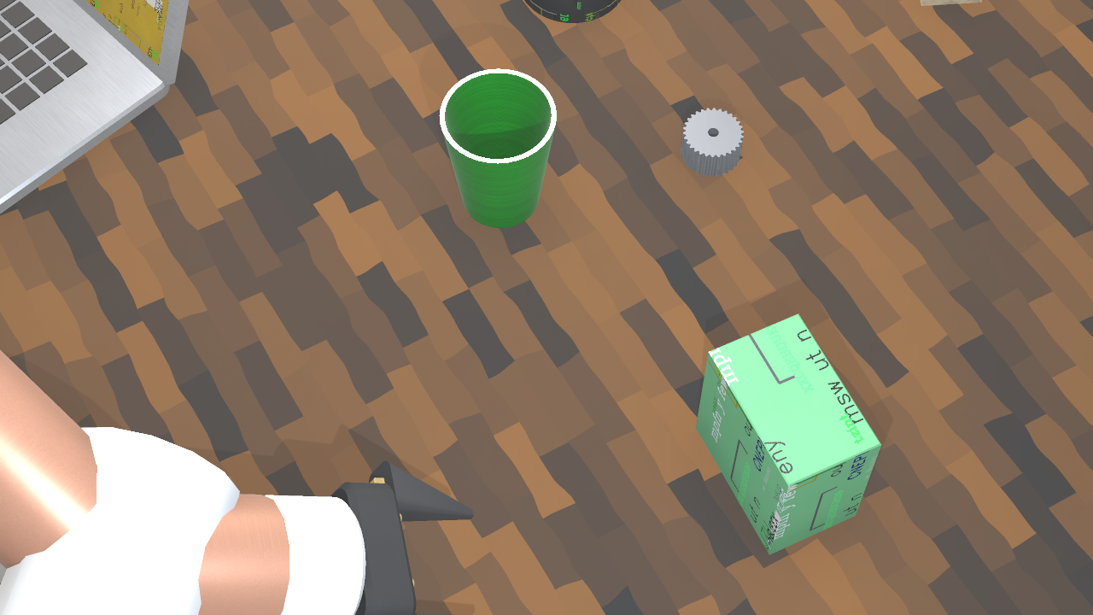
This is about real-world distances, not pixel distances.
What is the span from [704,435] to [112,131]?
42.8cm

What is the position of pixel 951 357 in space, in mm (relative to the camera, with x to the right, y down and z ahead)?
(242, 30, 1076)

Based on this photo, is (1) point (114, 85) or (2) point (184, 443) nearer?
(2) point (184, 443)

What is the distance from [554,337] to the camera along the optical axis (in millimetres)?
1082

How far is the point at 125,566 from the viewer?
0.76 meters

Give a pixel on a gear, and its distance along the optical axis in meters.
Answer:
(711, 142), 1.129 meters

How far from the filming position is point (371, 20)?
1.21 metres

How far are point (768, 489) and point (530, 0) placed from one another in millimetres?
401

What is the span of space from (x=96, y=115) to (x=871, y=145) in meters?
0.50

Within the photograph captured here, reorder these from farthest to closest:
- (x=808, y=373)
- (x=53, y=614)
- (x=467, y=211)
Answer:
(x=467, y=211) > (x=808, y=373) > (x=53, y=614)

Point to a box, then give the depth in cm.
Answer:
(785, 433), 94.7 cm

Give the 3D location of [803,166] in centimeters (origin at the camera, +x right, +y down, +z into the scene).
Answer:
(16.4, -9.0, 114.6)

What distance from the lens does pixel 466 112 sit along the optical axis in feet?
3.58

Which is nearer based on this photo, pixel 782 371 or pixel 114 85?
pixel 782 371

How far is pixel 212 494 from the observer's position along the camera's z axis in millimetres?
801

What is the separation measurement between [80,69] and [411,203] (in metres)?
0.24

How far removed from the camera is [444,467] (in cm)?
103.8

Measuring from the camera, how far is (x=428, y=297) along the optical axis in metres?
1.10

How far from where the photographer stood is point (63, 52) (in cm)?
117.5
